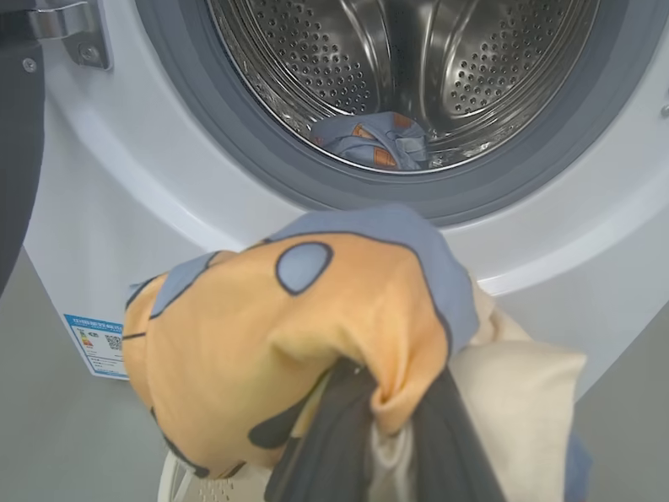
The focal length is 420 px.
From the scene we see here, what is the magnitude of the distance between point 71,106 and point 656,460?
2.396 feet

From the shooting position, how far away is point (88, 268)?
392mm

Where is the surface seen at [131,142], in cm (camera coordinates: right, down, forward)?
(-14.7, -8.0, 32.2)

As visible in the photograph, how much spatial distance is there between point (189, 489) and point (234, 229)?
8.34 inches

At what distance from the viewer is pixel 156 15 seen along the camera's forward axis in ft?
0.867

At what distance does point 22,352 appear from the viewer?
0.550 meters

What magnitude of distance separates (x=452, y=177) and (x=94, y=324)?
1.233 feet

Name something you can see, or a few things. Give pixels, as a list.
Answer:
- clothes [301, 330]

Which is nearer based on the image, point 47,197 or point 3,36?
point 3,36

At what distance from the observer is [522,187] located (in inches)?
11.72

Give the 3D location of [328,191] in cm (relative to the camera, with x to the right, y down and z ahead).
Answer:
(-0.4, -4.6, 33.0)

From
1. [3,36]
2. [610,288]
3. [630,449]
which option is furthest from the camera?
[630,449]

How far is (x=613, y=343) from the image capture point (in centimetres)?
36.9

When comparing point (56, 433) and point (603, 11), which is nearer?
point (603, 11)

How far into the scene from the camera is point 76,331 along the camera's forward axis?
459 mm

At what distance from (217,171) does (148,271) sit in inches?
4.62

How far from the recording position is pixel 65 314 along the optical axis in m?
0.441

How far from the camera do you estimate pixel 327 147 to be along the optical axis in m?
0.418
